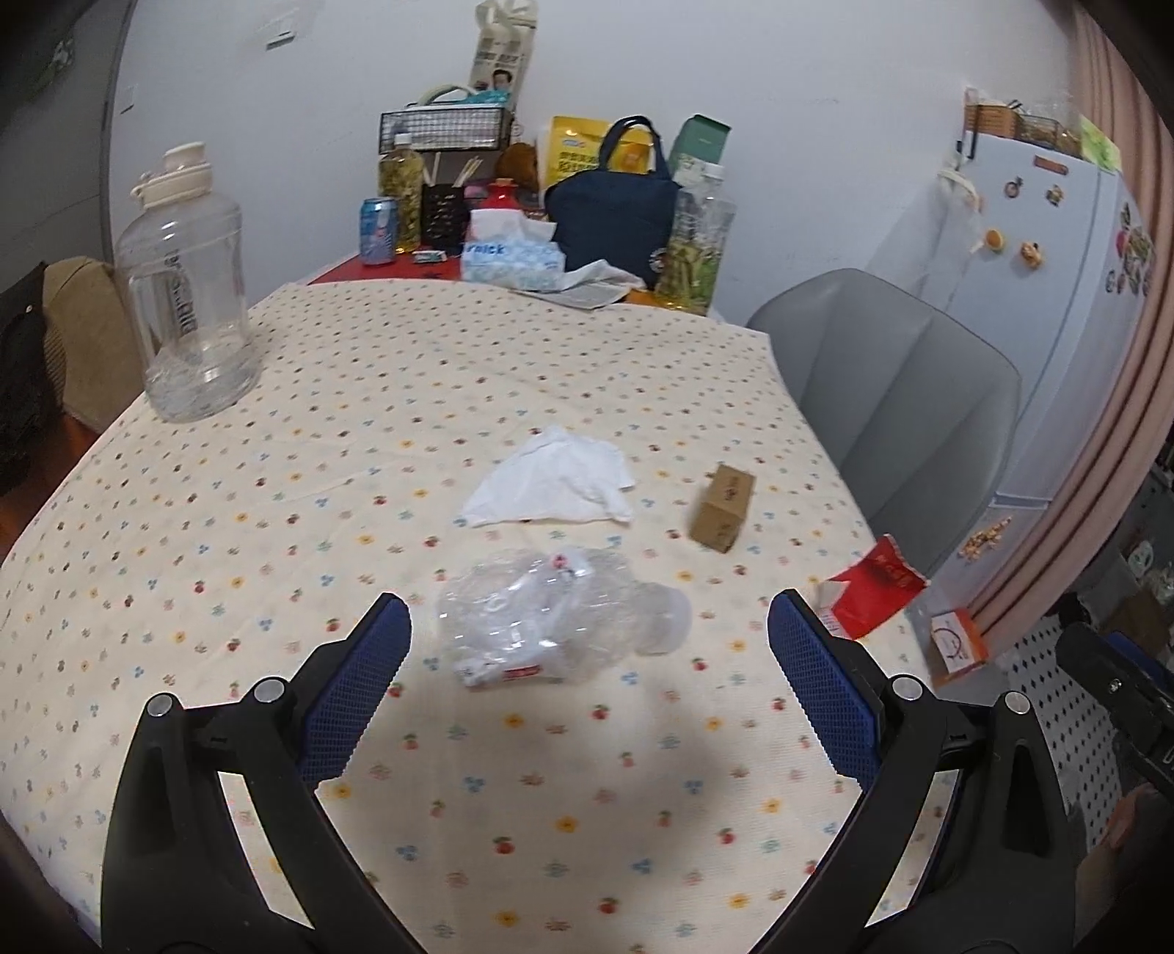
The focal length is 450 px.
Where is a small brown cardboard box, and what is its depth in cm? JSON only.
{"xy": [723, 508], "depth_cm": 24.8}
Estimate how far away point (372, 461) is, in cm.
27.4
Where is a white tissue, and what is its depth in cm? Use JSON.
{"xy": [572, 478], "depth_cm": 27.0}
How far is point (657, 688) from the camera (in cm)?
18.9
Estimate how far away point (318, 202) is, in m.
0.805
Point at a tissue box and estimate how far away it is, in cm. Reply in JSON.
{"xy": [527, 266], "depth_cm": 55.2}
